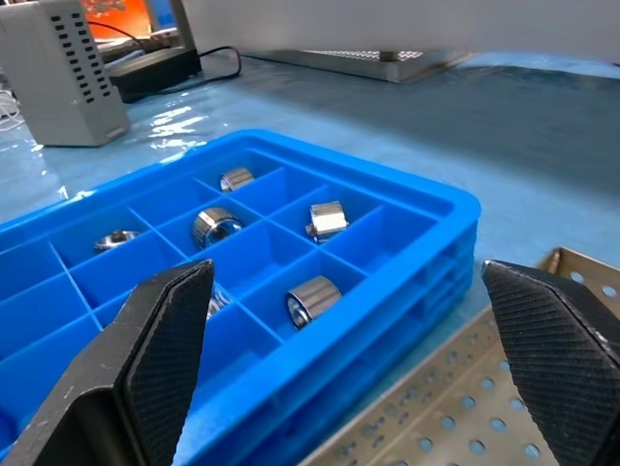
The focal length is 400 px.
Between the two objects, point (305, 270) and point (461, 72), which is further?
point (461, 72)

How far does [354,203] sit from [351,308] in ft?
0.382

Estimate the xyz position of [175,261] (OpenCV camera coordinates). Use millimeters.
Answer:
(-84, 18, 247)

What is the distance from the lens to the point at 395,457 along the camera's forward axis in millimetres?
162

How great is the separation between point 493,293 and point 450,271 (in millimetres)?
103

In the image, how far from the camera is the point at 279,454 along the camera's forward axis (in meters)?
0.148

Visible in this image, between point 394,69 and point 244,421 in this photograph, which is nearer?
point 244,421

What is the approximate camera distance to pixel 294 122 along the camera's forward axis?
0.535 m

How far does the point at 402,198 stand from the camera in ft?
0.766

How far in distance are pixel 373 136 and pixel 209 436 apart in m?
0.392

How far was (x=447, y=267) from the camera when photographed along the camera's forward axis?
0.632 ft

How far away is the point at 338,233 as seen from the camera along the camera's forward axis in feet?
0.750

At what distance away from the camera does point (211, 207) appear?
278mm

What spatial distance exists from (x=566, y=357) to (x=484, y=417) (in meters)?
0.120

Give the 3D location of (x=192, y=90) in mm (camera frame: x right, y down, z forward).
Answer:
(-224, -272, 756)

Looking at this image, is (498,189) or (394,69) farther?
(394,69)

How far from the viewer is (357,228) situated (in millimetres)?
234

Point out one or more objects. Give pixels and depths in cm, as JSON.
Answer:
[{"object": "blue tray", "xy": [419, 211], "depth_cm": 22.3}]
